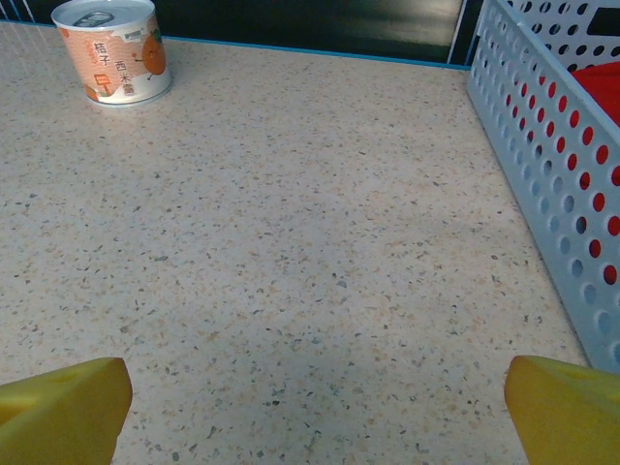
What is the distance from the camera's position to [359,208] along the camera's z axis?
0.789ft

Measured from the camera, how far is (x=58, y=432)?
0.228 feet

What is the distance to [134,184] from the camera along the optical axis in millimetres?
252

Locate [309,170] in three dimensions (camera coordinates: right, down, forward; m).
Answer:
(-0.001, -0.046, 0.265)

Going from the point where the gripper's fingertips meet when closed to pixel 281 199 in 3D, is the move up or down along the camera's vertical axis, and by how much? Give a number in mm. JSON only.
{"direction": "up", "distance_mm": 59}

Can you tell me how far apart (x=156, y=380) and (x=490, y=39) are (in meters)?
0.314

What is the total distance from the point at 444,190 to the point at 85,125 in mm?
277

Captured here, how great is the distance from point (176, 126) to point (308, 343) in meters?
0.210

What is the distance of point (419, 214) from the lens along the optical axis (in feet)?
0.781

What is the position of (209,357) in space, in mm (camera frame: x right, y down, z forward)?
(-47, 56, 173)

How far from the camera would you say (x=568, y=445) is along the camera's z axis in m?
0.073

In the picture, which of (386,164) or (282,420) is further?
(386,164)

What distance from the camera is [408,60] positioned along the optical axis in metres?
0.390

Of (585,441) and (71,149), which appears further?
(71,149)

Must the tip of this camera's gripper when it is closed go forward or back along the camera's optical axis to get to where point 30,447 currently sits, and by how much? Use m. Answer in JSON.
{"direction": "back", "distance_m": 0.030}

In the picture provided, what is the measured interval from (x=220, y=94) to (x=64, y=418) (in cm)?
30.8

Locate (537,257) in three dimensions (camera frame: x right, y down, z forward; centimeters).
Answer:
(13.0, 1.2, 21.6)

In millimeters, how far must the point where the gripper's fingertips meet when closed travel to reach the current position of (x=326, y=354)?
86

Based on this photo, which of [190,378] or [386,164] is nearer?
[190,378]

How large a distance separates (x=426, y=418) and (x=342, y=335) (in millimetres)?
50

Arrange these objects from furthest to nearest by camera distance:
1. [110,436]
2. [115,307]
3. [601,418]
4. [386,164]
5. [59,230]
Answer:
[386,164], [59,230], [115,307], [110,436], [601,418]

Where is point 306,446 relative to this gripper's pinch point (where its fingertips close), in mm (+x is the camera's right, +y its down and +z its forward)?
(-3, 49, 57)

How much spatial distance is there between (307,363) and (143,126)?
0.232 m

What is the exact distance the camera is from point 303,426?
0.155 metres

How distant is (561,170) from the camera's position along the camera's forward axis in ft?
0.629

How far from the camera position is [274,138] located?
29.0 centimetres

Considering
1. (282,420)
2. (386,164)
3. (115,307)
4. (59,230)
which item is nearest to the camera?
(282,420)
